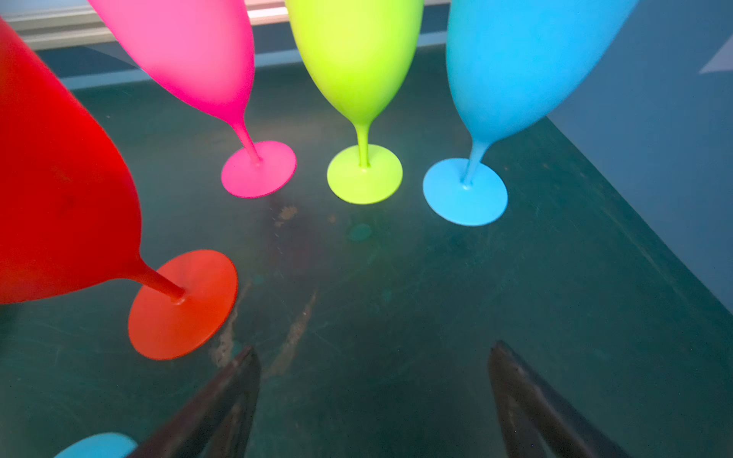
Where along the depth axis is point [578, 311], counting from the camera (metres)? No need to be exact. 0.17
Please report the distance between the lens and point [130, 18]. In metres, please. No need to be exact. 0.14
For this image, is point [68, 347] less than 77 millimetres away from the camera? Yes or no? no
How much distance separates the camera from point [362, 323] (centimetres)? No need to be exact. 17
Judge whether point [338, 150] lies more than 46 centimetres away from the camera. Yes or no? no
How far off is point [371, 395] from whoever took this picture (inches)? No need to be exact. 6
